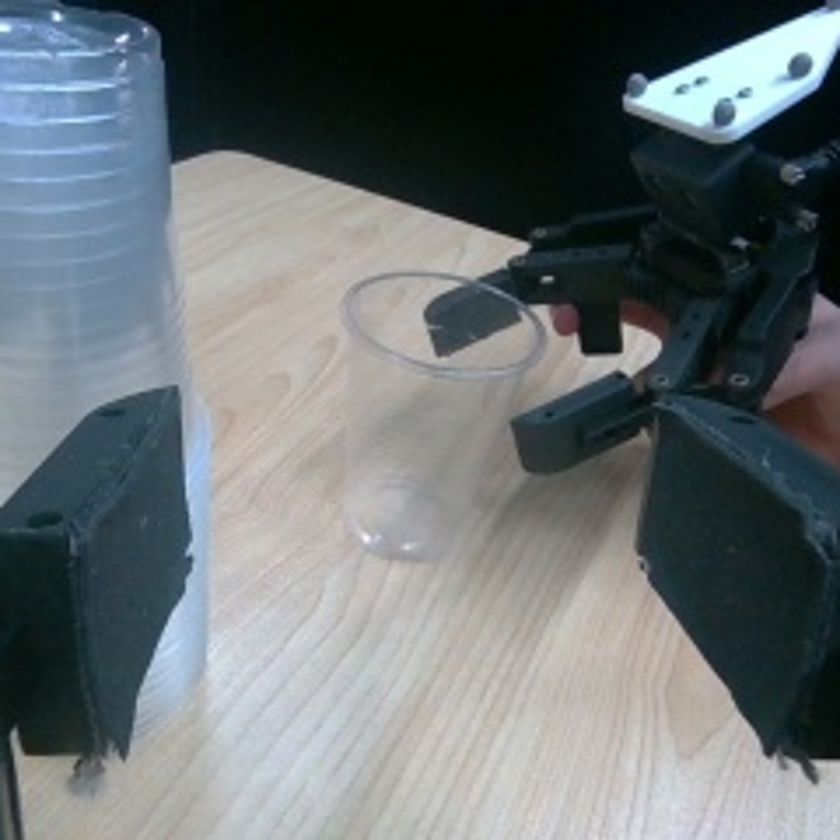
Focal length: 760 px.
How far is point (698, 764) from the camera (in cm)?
23.5
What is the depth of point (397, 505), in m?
0.28
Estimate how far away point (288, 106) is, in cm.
119.5
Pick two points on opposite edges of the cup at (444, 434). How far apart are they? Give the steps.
Actual size ≈ 10.8 cm
Edges: (444, 274), (444, 551)
Size in pixels = 551 - 274 = 277 px
